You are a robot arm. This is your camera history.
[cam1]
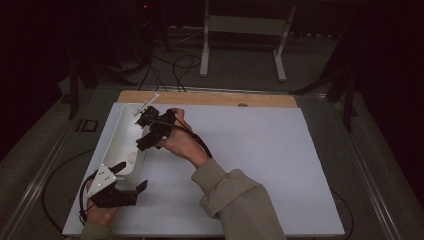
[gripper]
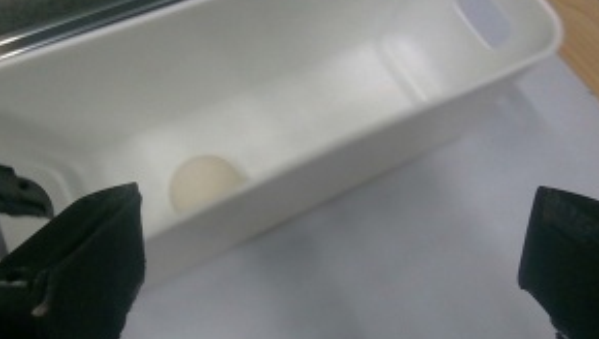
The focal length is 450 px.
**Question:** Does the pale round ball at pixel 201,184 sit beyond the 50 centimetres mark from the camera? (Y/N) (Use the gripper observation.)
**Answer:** N.

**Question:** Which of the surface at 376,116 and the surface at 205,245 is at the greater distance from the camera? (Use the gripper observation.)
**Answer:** The surface at 376,116.

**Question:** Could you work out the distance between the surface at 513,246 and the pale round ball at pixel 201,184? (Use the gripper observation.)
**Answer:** 19.2 centimetres.

